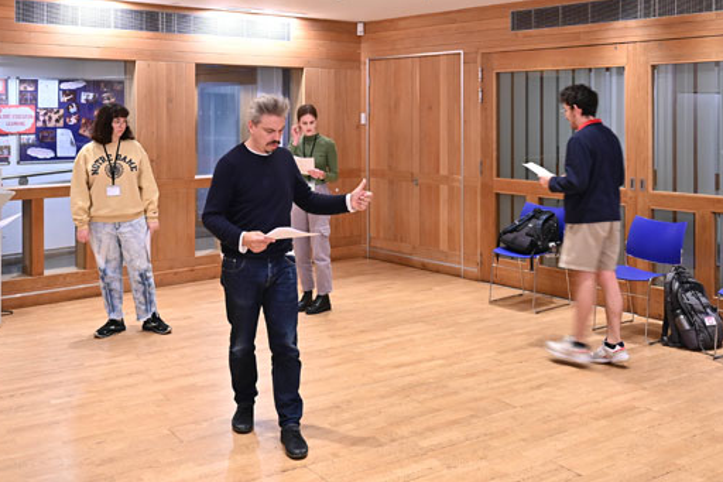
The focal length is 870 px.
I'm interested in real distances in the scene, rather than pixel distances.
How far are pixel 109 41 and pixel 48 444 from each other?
477cm

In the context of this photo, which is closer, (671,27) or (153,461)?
(153,461)

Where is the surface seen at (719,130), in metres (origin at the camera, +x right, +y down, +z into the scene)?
(2.85, -0.88, 6.87)

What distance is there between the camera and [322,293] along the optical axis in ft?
24.5

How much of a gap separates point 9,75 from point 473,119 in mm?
4493

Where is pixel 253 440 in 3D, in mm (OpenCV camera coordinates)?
(-553, 1017, 4520)

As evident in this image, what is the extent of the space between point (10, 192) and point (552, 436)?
15.5 ft

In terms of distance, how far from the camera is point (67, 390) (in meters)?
5.39

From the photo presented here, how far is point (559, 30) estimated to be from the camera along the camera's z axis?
789 cm

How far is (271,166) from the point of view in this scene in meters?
4.23

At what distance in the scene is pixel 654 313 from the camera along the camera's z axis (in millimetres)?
7339

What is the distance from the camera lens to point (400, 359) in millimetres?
6044

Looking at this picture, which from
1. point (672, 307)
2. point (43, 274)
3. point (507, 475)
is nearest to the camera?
point (507, 475)

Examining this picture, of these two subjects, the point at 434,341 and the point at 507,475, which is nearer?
the point at 507,475

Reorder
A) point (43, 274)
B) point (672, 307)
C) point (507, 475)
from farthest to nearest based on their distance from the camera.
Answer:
point (43, 274) → point (672, 307) → point (507, 475)

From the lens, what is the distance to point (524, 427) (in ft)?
15.5

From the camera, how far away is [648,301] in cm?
679

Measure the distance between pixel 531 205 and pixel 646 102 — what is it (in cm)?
135

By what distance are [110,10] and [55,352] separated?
3.51 meters

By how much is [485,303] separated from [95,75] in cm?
435

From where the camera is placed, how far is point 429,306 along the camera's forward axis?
7.79 metres

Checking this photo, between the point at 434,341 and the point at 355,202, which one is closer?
the point at 355,202

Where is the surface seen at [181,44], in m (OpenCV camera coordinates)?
(-1.80, -1.97, 8.62)
